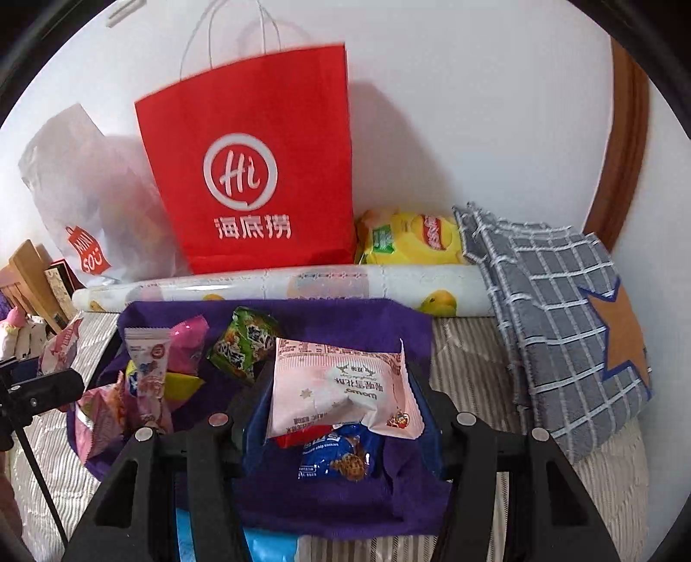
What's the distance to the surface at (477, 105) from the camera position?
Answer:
245 mm
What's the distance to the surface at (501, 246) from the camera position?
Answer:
233 mm
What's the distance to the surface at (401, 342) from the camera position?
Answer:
225 mm
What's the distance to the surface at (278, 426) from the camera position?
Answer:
81 mm
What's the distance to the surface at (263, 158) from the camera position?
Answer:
215 mm
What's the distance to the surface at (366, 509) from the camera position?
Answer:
144 mm
